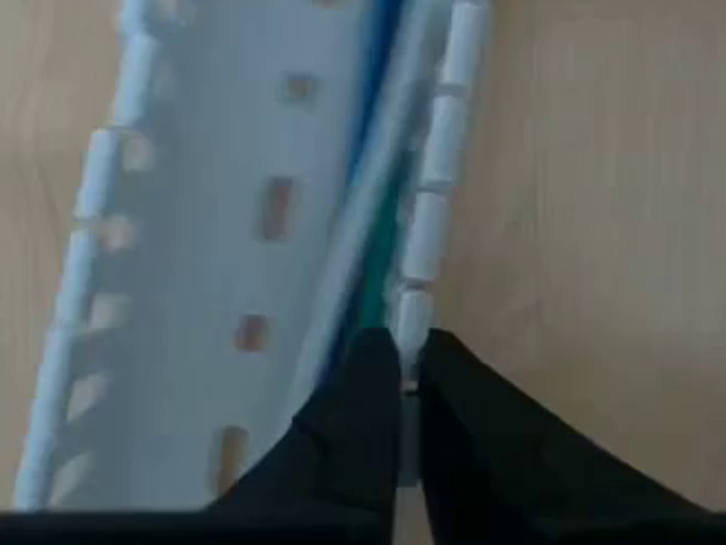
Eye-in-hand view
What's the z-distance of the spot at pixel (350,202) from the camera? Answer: around 0.14 metres
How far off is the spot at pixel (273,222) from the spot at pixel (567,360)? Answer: around 0.06 metres
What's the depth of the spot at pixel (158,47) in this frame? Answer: around 0.14 metres
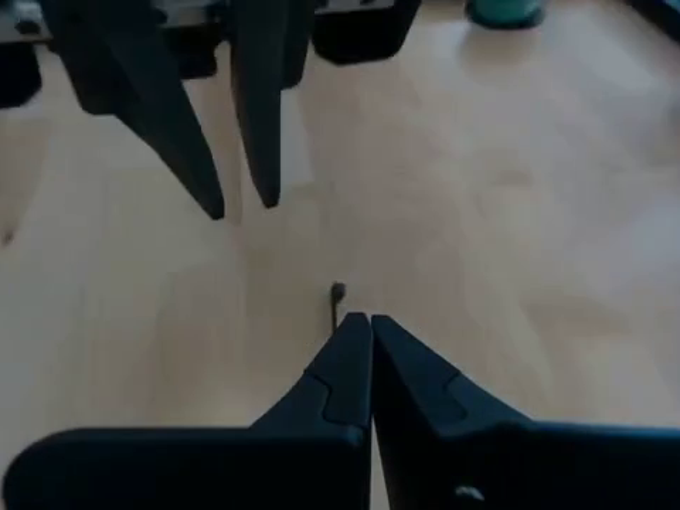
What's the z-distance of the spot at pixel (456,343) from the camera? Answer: around 0.22 metres
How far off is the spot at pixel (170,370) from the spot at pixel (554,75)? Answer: around 0.34 metres
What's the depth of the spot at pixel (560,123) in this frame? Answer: around 0.32 metres
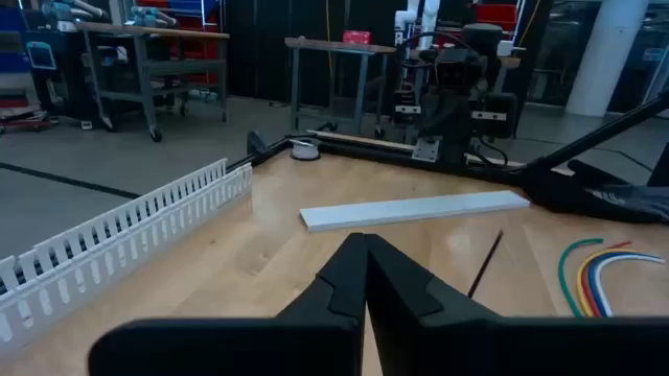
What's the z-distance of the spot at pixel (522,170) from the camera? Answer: around 0.66 metres
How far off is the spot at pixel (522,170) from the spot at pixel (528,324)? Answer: around 0.71 metres
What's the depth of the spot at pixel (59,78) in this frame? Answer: around 3.08 metres
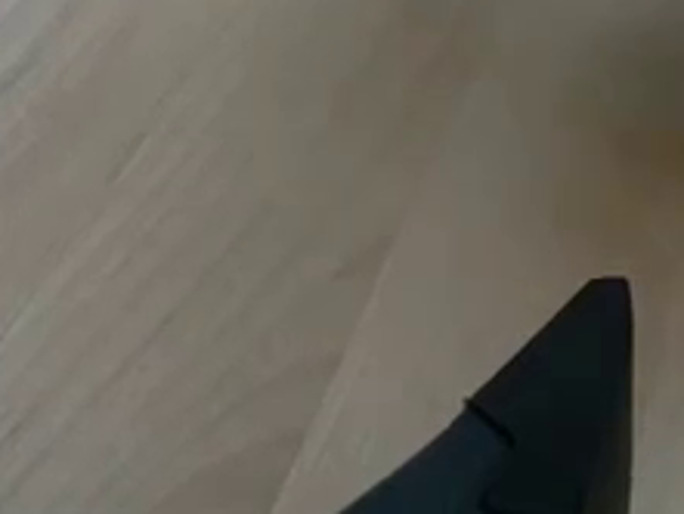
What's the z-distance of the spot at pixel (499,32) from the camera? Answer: around 0.18 metres
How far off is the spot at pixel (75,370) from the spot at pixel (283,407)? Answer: around 0.03 metres
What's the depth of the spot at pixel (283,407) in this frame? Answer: around 0.14 metres
